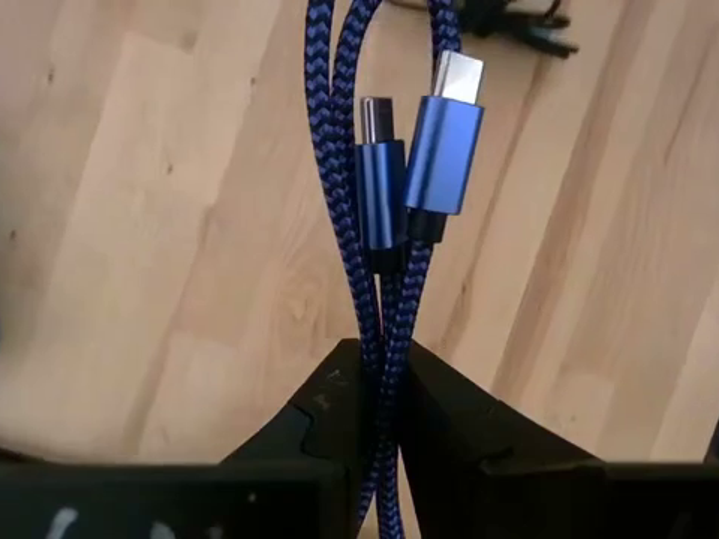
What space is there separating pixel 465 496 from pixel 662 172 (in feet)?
1.307

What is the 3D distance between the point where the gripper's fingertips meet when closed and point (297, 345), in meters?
0.255

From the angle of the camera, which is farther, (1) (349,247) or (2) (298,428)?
(1) (349,247)

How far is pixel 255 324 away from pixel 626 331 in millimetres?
286

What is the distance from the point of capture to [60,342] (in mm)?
337

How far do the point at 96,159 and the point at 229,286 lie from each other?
130mm

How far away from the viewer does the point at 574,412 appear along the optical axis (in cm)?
38.5

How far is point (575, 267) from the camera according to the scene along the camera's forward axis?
378mm

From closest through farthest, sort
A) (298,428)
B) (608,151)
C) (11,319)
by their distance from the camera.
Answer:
(298,428)
(11,319)
(608,151)

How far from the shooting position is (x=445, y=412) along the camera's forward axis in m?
0.069

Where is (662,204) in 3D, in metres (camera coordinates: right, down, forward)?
(0.232, -0.050, 0.382)

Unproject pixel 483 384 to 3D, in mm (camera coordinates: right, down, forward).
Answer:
(94, 88, 376)

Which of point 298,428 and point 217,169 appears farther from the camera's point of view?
point 217,169

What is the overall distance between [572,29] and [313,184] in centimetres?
22.4

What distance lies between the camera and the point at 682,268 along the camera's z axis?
387mm

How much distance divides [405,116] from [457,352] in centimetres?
18.0

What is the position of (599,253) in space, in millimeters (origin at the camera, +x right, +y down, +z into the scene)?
(183, -12, 379)

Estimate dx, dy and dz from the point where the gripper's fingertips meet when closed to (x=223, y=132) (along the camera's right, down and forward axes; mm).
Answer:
(-101, -118, 232)

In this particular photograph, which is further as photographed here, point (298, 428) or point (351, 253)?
point (351, 253)

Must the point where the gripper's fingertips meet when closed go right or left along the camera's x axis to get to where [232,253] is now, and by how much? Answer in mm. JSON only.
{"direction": "left", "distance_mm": 97}

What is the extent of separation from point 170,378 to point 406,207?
0.315 meters

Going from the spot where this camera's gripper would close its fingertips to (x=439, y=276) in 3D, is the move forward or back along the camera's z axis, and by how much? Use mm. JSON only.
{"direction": "forward", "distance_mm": 257}

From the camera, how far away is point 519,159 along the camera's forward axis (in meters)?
0.367

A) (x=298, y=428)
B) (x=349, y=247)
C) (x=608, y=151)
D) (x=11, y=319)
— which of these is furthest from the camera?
(x=608, y=151)

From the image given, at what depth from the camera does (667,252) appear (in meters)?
0.385

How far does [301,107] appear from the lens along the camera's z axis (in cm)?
34.7

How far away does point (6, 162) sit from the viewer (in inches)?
12.84
